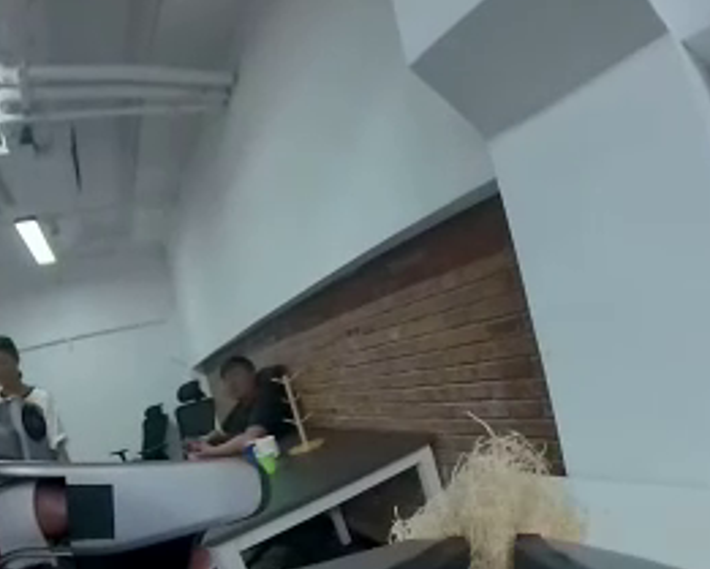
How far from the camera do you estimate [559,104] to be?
65.1 centimetres

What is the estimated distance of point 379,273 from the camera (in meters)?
1.56

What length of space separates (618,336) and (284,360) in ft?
7.26

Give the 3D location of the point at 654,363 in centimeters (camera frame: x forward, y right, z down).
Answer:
(52.9, 47.2, 12.2)

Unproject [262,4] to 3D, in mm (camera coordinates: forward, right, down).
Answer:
(2072, -557, -1449)

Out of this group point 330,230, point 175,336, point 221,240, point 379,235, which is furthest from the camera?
point 175,336

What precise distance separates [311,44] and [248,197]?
94.7 cm

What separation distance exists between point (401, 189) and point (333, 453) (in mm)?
1039

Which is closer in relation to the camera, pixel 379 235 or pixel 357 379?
pixel 379 235

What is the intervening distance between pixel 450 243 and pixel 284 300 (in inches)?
41.97

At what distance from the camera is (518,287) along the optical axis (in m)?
1.01

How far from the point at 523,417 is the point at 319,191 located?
3.595 ft

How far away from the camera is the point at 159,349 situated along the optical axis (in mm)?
5211

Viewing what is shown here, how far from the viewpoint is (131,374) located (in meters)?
5.02

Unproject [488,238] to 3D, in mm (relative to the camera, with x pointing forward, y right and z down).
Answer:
(1083, 355, -132)

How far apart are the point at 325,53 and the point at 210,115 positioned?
1.77 meters

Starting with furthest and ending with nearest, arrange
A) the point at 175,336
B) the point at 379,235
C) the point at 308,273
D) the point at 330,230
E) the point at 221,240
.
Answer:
the point at 175,336, the point at 221,240, the point at 308,273, the point at 330,230, the point at 379,235

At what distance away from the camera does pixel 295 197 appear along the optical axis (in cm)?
181.0

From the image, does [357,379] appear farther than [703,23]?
Yes

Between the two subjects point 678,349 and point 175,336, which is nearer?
point 678,349

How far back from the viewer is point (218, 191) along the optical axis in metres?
2.90

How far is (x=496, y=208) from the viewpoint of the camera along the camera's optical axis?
104.4 centimetres

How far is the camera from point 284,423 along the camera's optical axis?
2.07 m
